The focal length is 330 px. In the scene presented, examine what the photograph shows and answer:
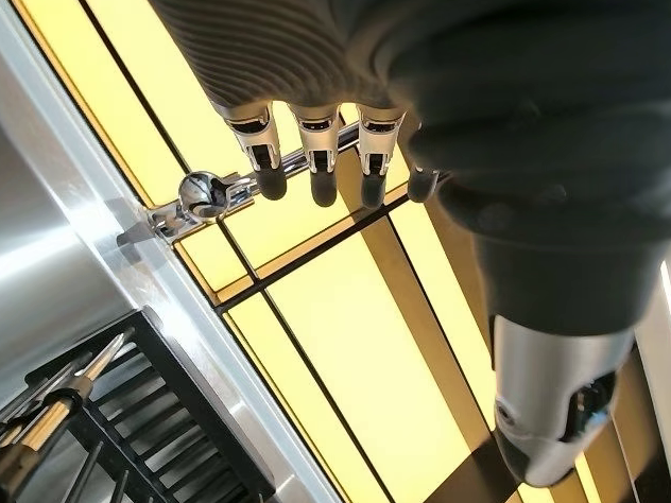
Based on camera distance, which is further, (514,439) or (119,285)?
(119,285)

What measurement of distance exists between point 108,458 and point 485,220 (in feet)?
1.305

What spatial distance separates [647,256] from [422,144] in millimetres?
41

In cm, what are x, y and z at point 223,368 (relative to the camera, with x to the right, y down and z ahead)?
(-13.6, 14.2, 39.7)

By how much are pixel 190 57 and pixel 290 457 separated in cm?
47.8

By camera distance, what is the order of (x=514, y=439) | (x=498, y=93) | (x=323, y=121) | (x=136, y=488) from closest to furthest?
(x=498, y=93) < (x=514, y=439) < (x=323, y=121) < (x=136, y=488)

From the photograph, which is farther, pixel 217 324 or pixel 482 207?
pixel 217 324

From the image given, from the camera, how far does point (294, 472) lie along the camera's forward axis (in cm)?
42.9

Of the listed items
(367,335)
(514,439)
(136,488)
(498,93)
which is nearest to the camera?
(498,93)

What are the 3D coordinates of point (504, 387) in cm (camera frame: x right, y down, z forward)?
(3.9, 3.2, 7.5)

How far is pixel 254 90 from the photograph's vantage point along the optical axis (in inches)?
3.48

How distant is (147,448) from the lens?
1.068 ft

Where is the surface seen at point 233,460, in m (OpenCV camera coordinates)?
(-0.110, 0.224, 0.347)

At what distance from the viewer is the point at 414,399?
816 mm

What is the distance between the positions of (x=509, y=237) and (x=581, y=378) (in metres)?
0.032

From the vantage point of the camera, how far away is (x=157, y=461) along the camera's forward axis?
0.328 metres

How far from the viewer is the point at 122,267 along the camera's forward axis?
0.351 metres

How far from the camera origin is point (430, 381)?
32.68 inches

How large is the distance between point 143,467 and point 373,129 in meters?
0.379

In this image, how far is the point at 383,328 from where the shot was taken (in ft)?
2.577

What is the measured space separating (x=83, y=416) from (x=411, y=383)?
0.689 m

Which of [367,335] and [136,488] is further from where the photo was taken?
[367,335]

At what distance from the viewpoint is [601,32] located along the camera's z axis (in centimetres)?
4.2
